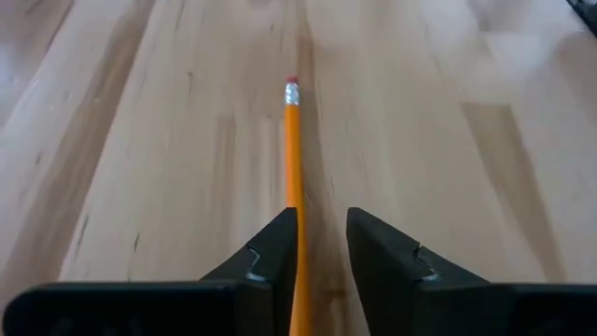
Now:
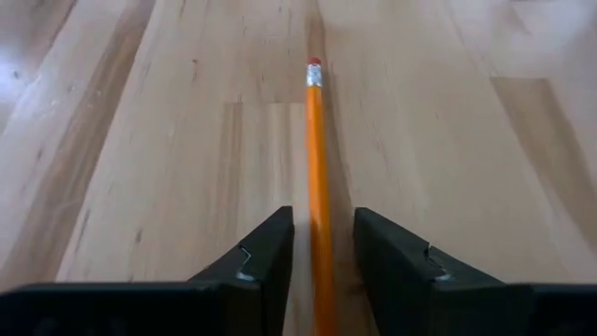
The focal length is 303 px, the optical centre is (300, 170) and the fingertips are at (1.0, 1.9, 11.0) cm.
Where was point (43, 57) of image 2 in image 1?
[40, 62]
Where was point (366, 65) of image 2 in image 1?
[349, 85]
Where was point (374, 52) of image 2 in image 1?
[357, 73]
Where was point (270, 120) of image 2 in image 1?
[262, 135]
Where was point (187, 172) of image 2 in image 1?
[183, 180]
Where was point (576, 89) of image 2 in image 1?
[532, 116]
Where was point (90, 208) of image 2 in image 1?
[90, 211]
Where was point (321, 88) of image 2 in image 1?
[298, 106]
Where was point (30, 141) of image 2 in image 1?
[28, 146]
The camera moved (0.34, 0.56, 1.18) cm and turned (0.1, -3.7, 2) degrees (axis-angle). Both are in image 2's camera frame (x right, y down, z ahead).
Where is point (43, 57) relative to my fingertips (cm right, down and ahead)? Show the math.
In image 1: (40, 62)
Lens distortion: small
With the camera's turn undone = (40, 62) rotated by (-0.1, 3.7, -2) degrees = (69, 76)
Parallax in x = 69 - 43 = 26 px
Pixels from centre = 69 - 300 = -231 px
Depth = (focal length * move right - pixels from centre * move ahead) / parallax = (303 * 0.34 - (-231) * 1.18) / 26 = (103.02 - (-272.58)) / 26 = 375.6 / 26 = 14.4 cm
Right of the camera: about -12.4 cm
Down from the camera: about -5.5 cm
From the fingertips = (right, down, depth) - fingertips = (-12.4, -5.5, 14.4) - (1.0, 1.9, 11.0) = (-13.4, -7.4, 3.4) cm
Between the fingers? no
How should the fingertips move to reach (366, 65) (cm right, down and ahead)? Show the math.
In image 1: (349, 85)
Lens distortion: small
With the camera's turn undone = (349, 85) rotated by (-0.1, 3.7, -2) degrees = (366, 83)
Parallax in y = 83 - 65 = 18 px
Pixels from centre = 83 - 170 = -87 px
Depth = (focal length * move down - pixels from centre * move ahead) / parallax = (303 * 0.56 - (-87) * 1.18) / 18 = (169.68 - (-102.66)) / 18 = 272.34 / 18 = 15.1 cm
Right of the camera = (x - centre x) * depth / focal length = (366 - 300) * 15.1 / 303 = 3.3 cm
Down from the camera = (y - centre y) * depth / focal length = (65 - 170) * 15.1 / 303 = -5.2 cm
From the fingertips = (right, down, depth) - fingertips = (3.3, -5.2, 15.1) - (1.0, 1.9, 11.0) = (2.3, -7.1, 4.1) cm
Between the fingers? no
